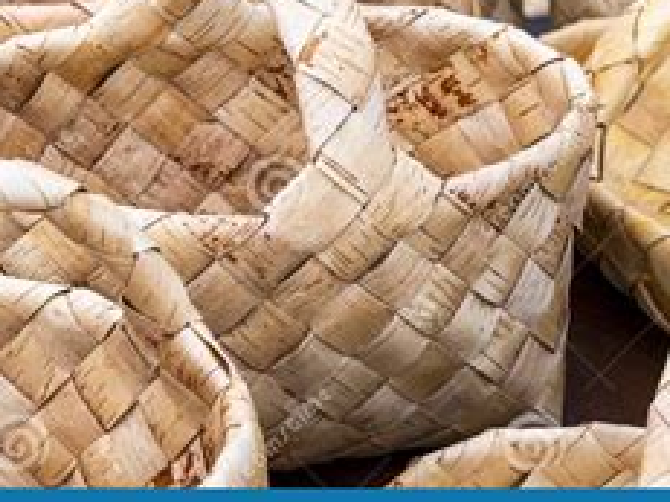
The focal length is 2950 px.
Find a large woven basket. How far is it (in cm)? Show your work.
Position in the image: (311, 175)
Opposite edges: (56, 30), (561, 332)
Apparent size = √((561 - 56)² + (332 - 30)²) = 588 px
Real size ≈ 26.7 cm
Depth = focal length · real size / apparent size = 2950 · 26.7 / 588 = 134.0 cm
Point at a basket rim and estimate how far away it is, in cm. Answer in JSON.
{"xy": [82, 10], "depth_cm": 147.8}
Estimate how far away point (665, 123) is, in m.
1.682
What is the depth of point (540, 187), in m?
1.324
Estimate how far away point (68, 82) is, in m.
1.461
